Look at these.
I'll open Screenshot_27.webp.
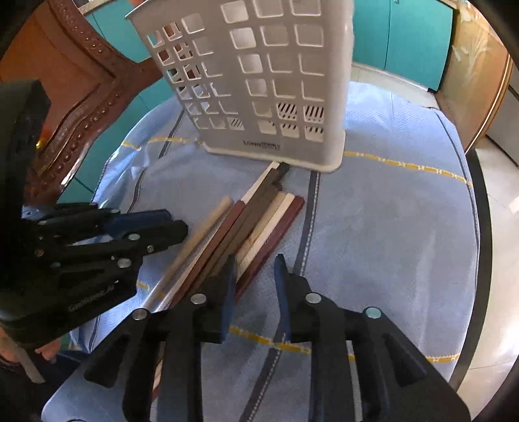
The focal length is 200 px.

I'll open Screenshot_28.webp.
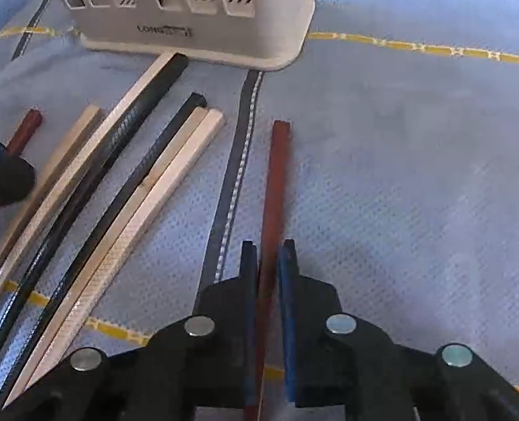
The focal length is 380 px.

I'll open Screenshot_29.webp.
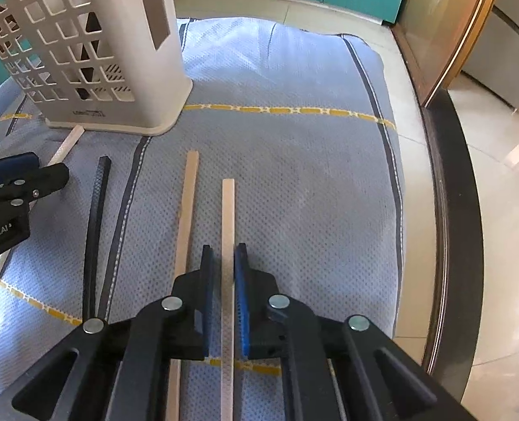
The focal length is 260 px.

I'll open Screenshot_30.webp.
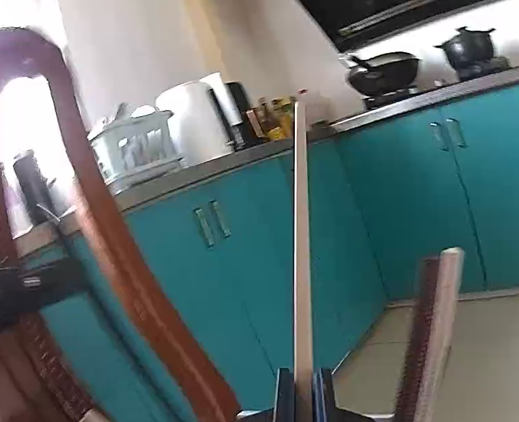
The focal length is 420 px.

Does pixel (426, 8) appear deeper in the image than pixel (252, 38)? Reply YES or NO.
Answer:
NO
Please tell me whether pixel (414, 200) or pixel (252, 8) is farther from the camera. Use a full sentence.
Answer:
Given pixel (414, 200) and pixel (252, 8), the farther one from the lens is pixel (252, 8).
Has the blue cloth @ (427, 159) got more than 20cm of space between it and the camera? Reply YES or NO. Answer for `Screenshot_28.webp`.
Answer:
NO
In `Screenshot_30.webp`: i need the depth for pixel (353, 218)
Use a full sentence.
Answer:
The camera depth at pixel (353, 218) is 150.4cm.
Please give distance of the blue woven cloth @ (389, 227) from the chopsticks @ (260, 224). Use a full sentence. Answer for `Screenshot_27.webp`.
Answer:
The segment joining the blue woven cloth @ (389, 227) and the chopsticks @ (260, 224) has a length of 9.9cm.
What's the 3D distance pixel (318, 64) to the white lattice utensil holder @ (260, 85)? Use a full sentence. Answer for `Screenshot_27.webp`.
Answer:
Going straight from pixel (318, 64) to the white lattice utensil holder @ (260, 85) covers 4.3cm.
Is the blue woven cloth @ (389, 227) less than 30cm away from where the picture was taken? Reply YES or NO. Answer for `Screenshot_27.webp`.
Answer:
YES
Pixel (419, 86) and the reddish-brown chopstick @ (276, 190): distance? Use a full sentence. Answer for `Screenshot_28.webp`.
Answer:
The distance separating pixel (419, 86) and the reddish-brown chopstick @ (276, 190) is roughly 8.4cm.
